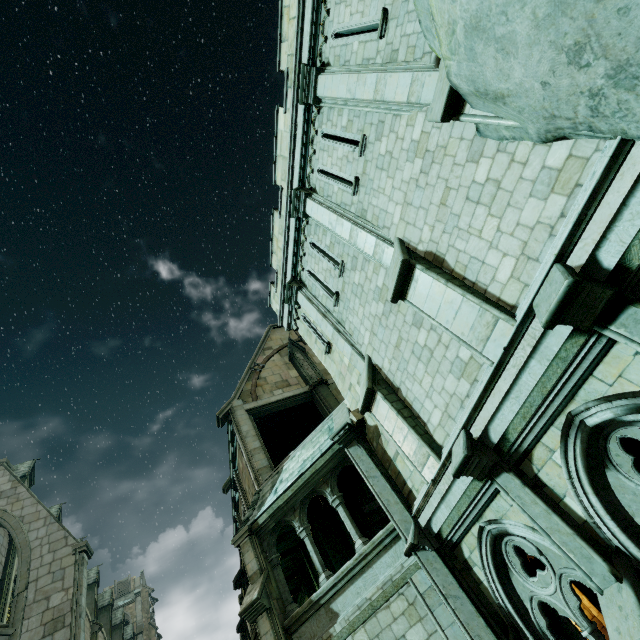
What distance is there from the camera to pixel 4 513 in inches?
569

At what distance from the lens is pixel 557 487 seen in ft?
16.0

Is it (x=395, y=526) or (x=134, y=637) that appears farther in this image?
(x=134, y=637)

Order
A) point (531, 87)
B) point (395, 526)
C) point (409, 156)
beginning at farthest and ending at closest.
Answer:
point (395, 526)
point (409, 156)
point (531, 87)

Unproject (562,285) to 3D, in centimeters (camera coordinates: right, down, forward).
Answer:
(276, -39, 364)

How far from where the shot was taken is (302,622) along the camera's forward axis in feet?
27.0

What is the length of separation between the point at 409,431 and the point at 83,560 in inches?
611

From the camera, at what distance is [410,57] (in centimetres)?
620

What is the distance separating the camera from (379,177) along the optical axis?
7551 millimetres

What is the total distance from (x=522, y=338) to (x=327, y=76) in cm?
804

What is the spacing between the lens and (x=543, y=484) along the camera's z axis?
506 centimetres

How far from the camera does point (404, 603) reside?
23.6ft

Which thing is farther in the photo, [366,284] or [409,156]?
[366,284]

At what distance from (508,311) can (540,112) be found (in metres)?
2.62

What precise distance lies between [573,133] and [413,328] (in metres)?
4.24

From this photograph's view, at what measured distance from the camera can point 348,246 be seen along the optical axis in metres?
9.23

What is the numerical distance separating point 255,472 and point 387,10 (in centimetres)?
1429

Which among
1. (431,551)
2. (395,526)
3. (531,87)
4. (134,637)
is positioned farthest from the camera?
(134,637)

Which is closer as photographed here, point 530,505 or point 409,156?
point 530,505

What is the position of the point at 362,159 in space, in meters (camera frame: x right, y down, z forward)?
(1.07, -4.04, 8.05)

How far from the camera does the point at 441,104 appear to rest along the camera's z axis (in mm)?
4918

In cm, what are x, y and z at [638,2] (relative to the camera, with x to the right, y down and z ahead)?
(245, -244, 246)

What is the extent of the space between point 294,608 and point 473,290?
375 inches
